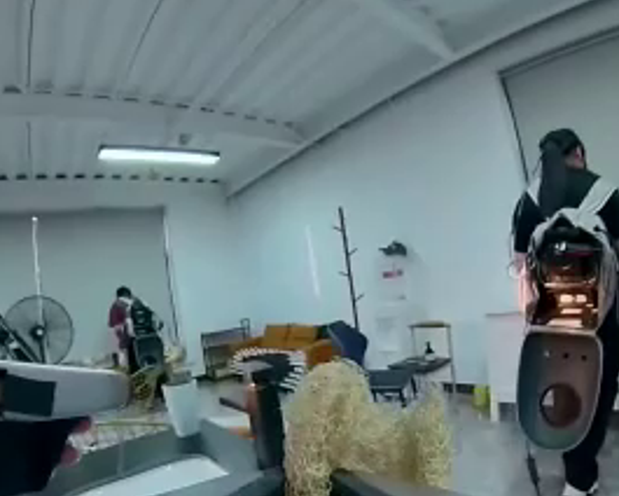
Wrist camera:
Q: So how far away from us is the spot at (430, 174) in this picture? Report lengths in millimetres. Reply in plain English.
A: Seen from the camera, the spot at (430, 174) lies at a depth of 2978 millimetres.
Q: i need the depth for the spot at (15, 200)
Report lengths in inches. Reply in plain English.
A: The range from the camera to the spot at (15, 200) is 136.4 inches.
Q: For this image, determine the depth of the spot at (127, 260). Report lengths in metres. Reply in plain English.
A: The distance between the lens and the spot at (127, 260) is 4.243 metres.
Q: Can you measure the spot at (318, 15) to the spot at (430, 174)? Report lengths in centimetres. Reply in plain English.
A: A straight line from the spot at (318, 15) to the spot at (430, 174) would be 154.8 centimetres long.
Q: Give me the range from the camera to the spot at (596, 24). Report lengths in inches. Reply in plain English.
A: The range from the camera to the spot at (596, 24) is 76.8 inches.
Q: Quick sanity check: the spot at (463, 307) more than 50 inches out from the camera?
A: yep
